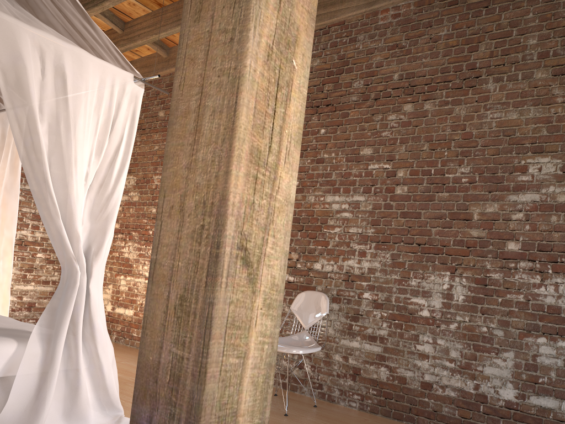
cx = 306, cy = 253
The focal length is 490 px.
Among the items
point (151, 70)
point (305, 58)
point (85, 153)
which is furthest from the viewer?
point (151, 70)

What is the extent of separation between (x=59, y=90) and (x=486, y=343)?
3062 mm

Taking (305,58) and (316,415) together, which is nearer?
(305,58)

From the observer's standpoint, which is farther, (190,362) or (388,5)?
(388,5)

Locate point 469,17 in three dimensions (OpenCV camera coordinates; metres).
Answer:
(1.23, -1.79, 3.68)

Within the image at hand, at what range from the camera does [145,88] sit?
587 cm

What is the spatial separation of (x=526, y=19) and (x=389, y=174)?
142cm

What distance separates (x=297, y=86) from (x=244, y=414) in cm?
96

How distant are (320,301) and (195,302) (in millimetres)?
2751

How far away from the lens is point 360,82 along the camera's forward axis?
4160mm

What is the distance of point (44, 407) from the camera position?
248cm

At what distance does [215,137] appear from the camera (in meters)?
1.30

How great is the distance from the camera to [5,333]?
9.15 feet

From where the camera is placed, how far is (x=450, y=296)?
11.6 feet

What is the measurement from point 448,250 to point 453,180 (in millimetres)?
523

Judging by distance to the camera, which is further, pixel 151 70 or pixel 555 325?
pixel 151 70

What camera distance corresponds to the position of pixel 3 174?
154 inches

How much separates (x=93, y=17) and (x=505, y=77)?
4136 millimetres

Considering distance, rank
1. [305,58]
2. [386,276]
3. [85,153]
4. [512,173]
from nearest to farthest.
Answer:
[305,58] → [85,153] → [512,173] → [386,276]

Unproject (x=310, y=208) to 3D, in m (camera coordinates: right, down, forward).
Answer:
(0.03, -0.40, 4.33)

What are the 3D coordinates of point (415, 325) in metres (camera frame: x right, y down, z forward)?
(0.82, 0.54, 3.67)

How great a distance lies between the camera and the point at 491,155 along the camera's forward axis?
3.48 m

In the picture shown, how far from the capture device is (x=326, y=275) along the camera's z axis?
4.15 metres
